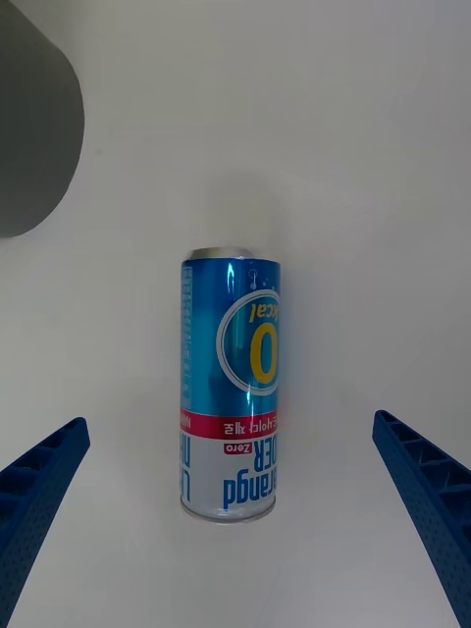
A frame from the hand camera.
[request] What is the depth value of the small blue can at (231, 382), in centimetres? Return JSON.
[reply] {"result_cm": 18.3}
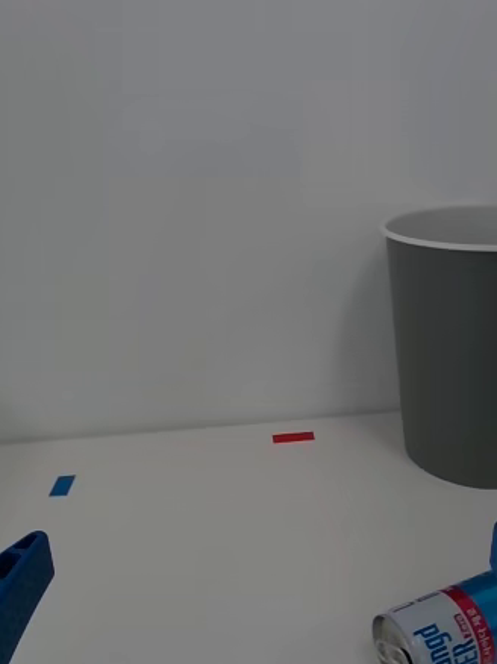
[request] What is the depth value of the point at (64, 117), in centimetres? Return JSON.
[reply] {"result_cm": 59.0}
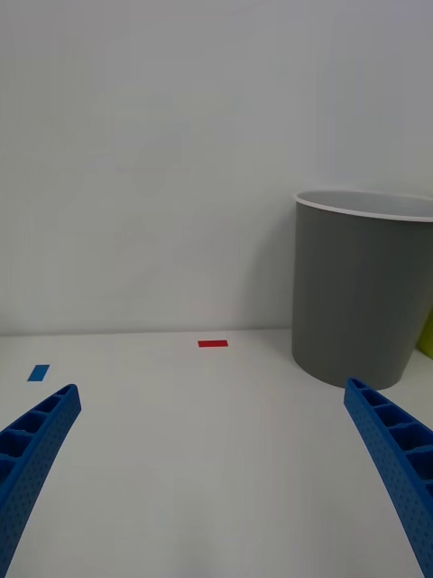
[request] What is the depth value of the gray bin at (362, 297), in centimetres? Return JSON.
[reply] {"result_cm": 40.1}
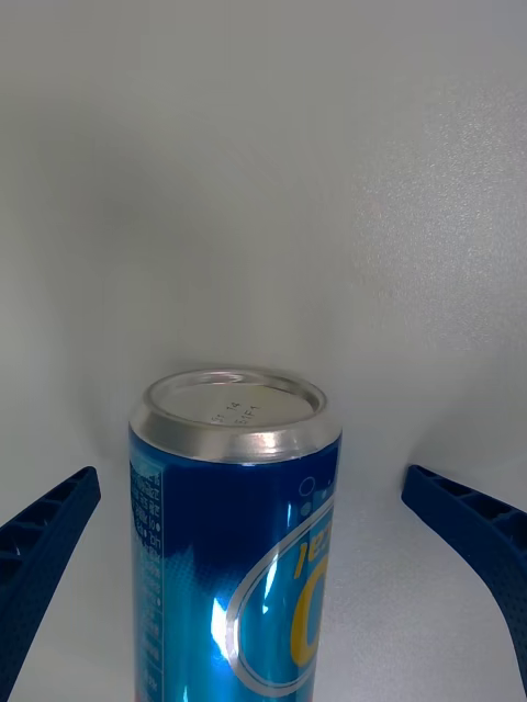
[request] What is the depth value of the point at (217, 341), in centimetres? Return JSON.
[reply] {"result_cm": 13.3}
